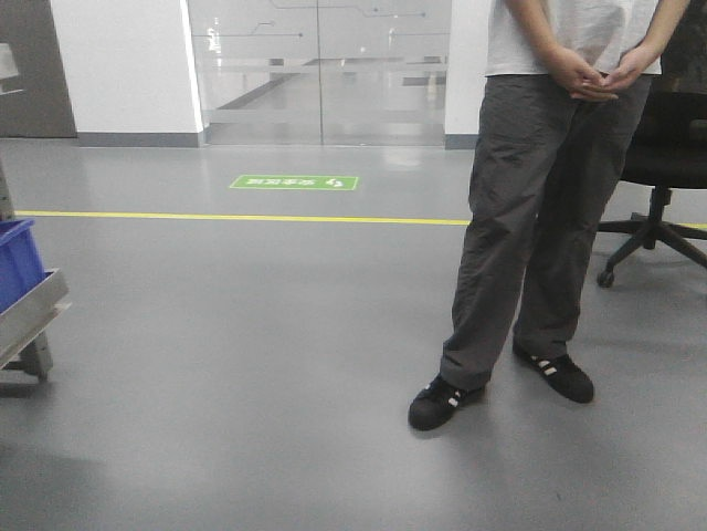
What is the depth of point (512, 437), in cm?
133.2
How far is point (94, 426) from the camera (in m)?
1.418
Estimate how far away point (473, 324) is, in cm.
137.8
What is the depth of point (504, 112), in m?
1.217
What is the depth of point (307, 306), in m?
1.933
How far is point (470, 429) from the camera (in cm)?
136.5
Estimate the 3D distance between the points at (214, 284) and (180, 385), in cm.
62.6
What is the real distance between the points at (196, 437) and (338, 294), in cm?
79.9
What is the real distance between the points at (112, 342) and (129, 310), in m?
0.265
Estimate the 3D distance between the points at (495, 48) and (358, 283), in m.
1.044
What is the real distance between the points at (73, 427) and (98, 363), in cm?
30.5
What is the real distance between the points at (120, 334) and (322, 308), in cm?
67.3
